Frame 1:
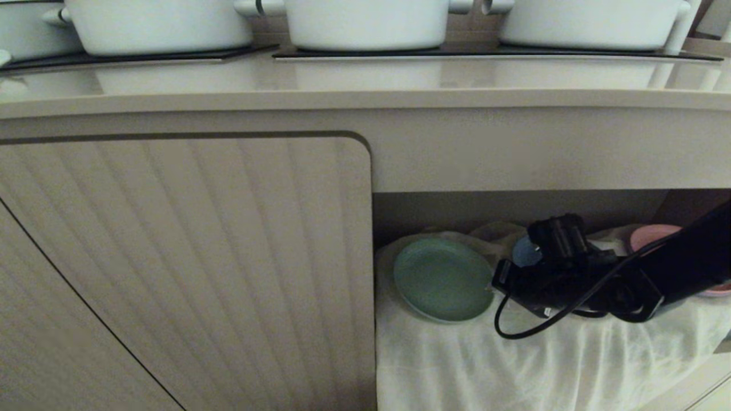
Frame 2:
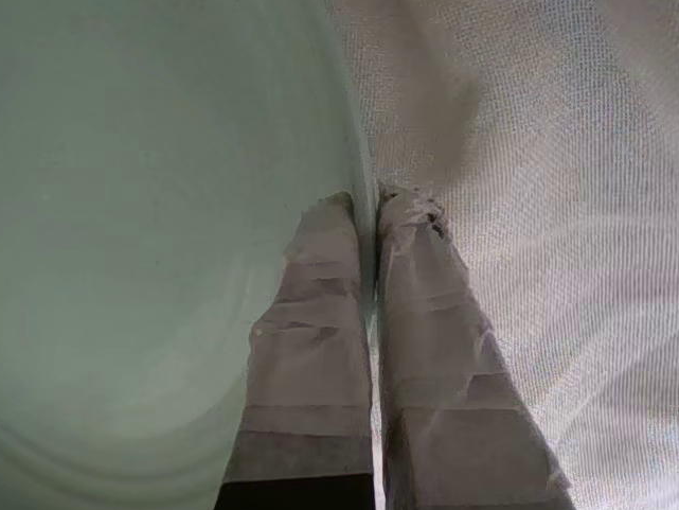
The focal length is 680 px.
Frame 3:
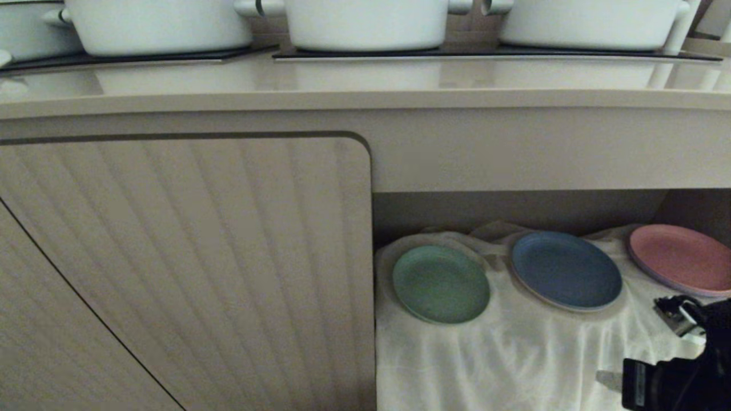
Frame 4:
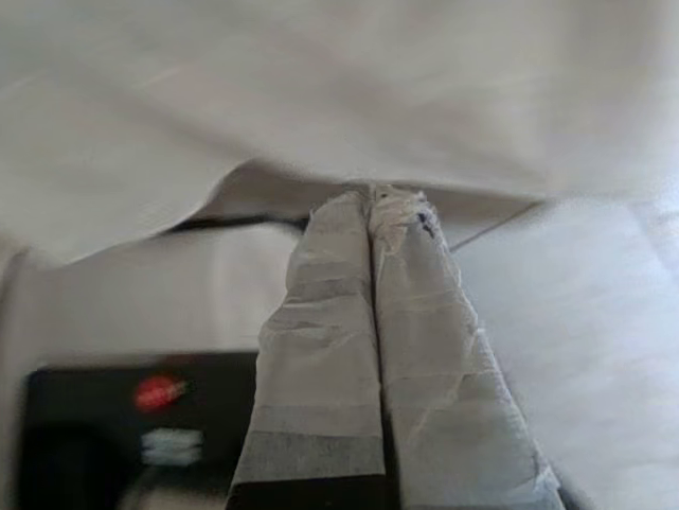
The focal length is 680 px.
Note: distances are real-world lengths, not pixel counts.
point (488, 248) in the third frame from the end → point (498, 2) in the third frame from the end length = 0.05 meters
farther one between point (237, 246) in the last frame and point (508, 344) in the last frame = Point (508, 344) in the last frame
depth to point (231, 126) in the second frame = 0.16 meters
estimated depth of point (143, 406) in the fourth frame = 0.53 meters
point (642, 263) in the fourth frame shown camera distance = 0.65 meters
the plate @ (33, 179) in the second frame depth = 0.19 meters
